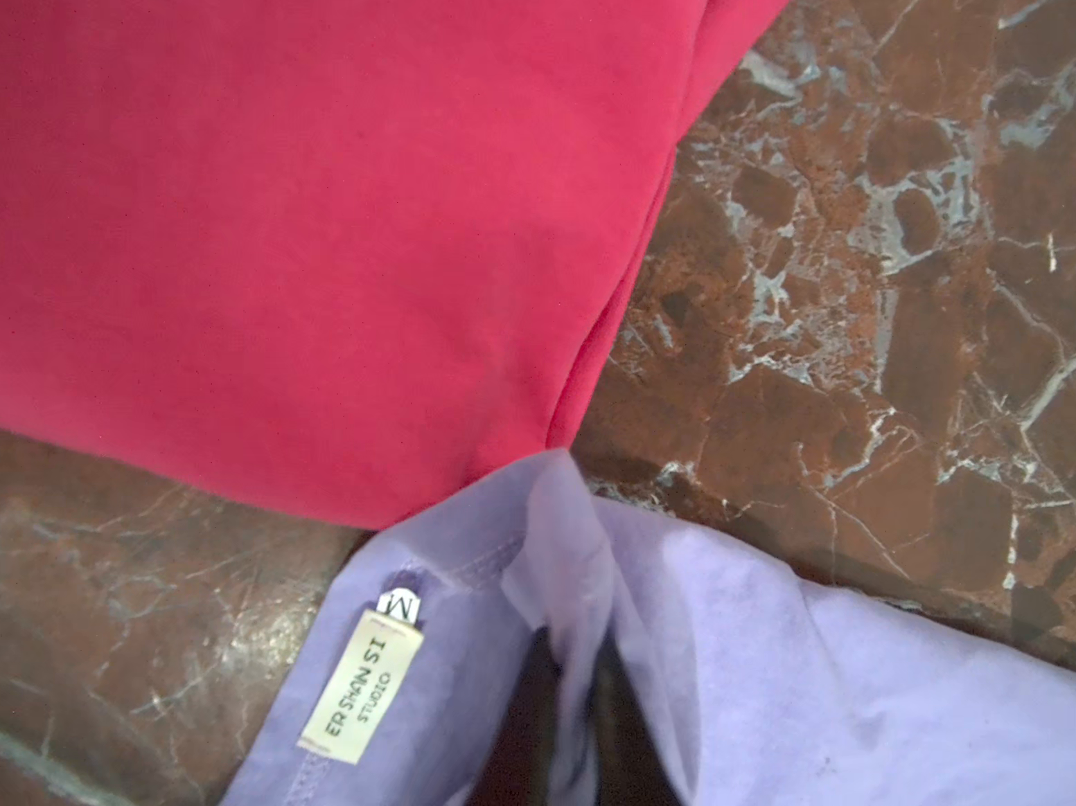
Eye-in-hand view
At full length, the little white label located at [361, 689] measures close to four centimetres.
